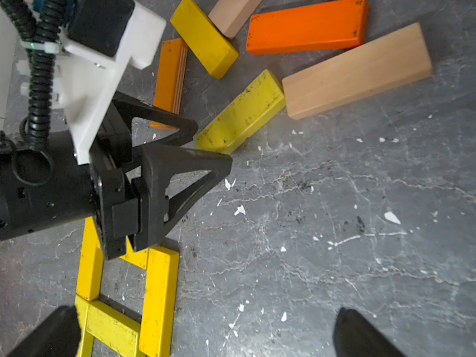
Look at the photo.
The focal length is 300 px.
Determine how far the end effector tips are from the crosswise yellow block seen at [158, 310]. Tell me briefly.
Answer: About 21.5 cm straight-line.
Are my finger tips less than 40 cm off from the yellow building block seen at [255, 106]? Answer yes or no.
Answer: Yes.
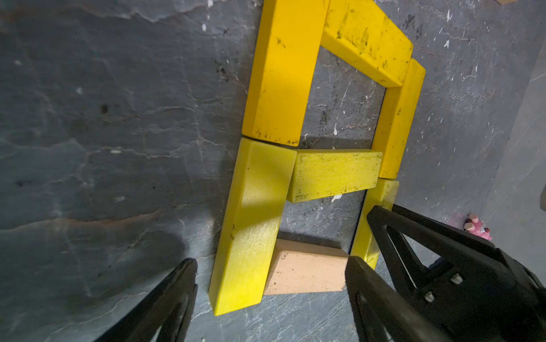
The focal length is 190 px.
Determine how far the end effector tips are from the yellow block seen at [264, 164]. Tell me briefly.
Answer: About 5.0 cm straight-line.
